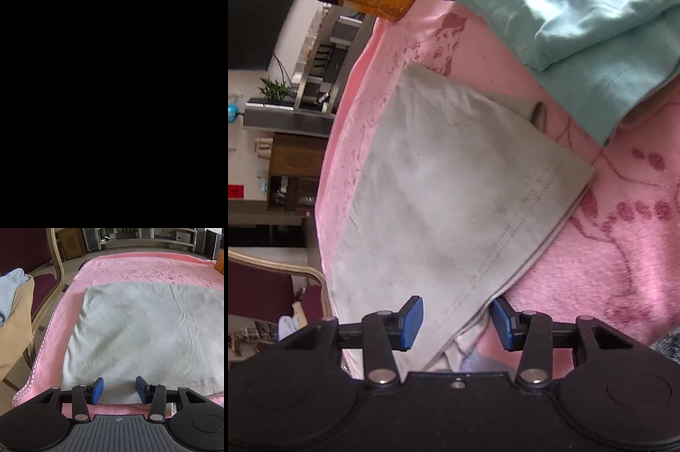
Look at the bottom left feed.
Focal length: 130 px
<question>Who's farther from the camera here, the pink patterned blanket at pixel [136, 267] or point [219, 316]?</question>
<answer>the pink patterned blanket at pixel [136, 267]</answer>
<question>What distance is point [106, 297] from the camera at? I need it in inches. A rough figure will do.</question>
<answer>10 inches</answer>
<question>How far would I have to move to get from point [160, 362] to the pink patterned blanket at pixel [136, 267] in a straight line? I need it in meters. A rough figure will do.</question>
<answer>0.33 meters</answer>
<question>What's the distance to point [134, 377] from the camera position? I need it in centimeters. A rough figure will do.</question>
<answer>14 centimeters</answer>
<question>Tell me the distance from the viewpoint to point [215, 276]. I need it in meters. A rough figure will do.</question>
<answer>0.31 meters</answer>
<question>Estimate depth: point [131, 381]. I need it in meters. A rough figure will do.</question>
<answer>0.14 meters</answer>
